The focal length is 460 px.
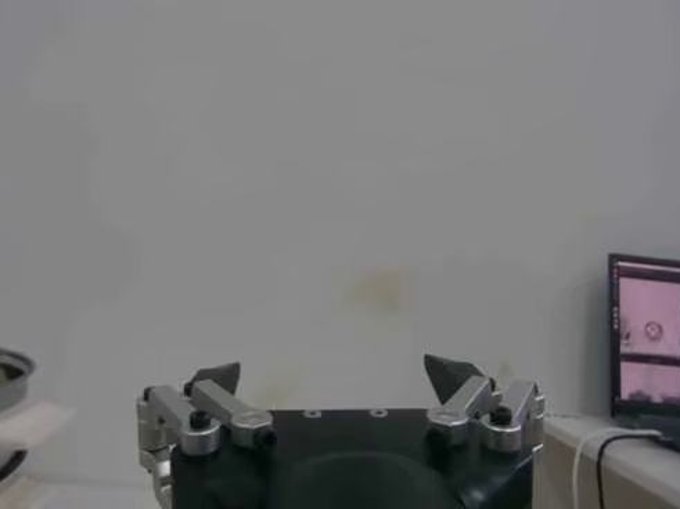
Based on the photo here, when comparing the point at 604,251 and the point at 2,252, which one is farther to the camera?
the point at 604,251

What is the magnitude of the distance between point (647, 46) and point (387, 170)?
49.9 centimetres

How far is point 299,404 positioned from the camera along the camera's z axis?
67.7 cm

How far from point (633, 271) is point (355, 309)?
1.459 ft

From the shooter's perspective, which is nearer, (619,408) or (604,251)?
(619,408)

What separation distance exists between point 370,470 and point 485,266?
64.1cm

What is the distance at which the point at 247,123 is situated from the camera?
0.699 meters

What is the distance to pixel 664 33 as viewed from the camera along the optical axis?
2.629 ft

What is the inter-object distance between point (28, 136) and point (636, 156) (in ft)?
3.218

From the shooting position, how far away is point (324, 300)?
2.273 feet

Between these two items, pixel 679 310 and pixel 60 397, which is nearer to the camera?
pixel 60 397

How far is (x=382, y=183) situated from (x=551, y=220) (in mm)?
283

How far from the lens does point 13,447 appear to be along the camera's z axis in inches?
11.51

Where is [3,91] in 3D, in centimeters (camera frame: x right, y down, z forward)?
(-52.5, -25.4, 68.0)

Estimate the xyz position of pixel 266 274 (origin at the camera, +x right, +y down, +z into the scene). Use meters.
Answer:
(-0.111, 0.030, 0.684)

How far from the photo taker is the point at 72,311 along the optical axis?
65.5cm

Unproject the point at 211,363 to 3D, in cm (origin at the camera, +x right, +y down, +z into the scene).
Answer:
(-19.1, 16.1, 66.4)

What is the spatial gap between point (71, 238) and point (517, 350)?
2.341 feet

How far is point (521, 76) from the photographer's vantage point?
29.90 inches

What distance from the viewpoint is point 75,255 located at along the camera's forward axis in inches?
26.20

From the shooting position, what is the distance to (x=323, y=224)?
70.0cm
